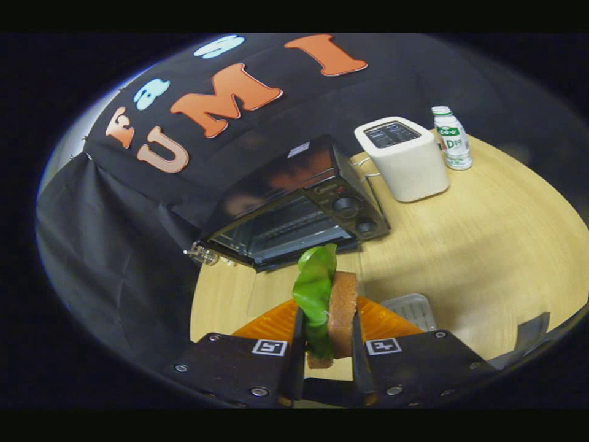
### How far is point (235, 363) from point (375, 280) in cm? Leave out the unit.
26.2

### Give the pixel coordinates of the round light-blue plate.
Can't see any round light-blue plate

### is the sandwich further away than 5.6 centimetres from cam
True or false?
True

